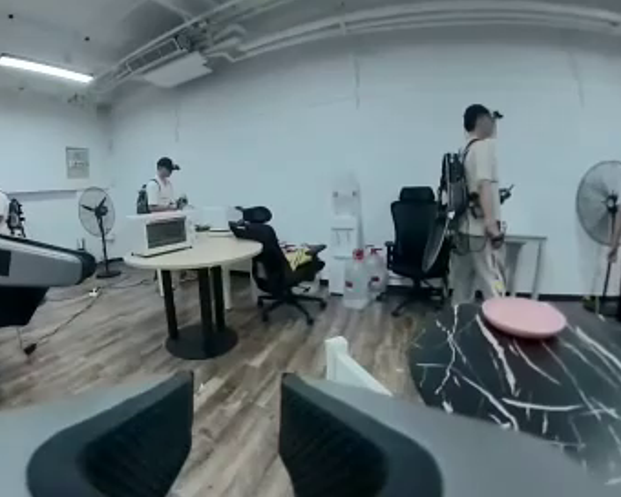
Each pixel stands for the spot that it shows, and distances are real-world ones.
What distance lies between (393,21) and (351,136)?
1.219 m

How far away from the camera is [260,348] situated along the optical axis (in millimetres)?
1909

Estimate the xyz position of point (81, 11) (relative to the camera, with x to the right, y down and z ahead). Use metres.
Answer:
(-2.353, -2.739, 1.779)

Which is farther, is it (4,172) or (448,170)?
(4,172)

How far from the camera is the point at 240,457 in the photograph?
999 millimetres

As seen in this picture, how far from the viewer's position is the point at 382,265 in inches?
115.41

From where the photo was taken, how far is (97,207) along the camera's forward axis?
3276 millimetres

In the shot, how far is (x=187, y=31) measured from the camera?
247.9cm

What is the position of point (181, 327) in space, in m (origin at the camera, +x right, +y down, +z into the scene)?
(-1.029, 0.669, 2.039)

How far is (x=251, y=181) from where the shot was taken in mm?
3325

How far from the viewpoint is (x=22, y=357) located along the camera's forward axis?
49.99 inches

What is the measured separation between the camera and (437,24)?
219.8cm

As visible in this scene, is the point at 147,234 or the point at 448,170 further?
the point at 448,170

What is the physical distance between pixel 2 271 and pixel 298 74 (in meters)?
3.518

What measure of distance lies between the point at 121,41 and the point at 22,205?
2.867 m

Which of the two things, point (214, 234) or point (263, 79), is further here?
point (263, 79)

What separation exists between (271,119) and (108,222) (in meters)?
2.907

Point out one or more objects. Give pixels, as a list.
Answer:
- black table (557,384)
